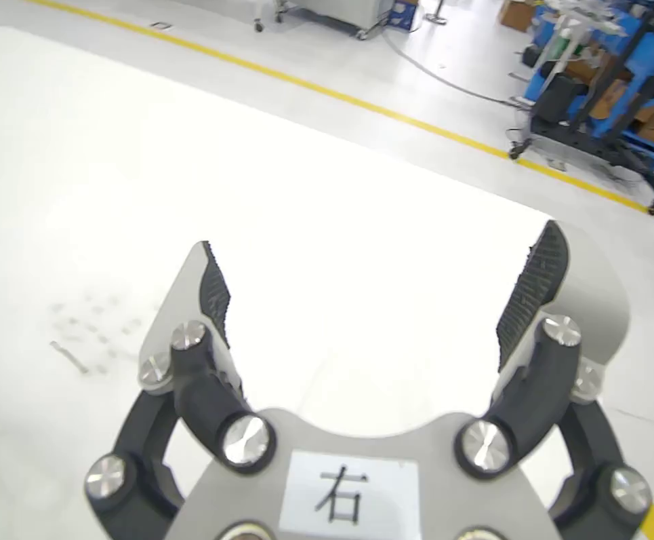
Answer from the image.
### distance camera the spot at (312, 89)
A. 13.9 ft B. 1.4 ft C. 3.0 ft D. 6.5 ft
D

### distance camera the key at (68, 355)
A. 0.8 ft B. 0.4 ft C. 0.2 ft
A

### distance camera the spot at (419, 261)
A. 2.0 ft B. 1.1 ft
B

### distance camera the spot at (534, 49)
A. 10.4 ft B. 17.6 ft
A

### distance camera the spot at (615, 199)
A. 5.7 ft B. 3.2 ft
A

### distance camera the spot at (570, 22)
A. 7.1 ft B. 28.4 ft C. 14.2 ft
A

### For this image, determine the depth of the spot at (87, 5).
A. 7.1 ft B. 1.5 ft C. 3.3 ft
A

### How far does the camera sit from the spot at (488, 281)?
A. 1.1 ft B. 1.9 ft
A

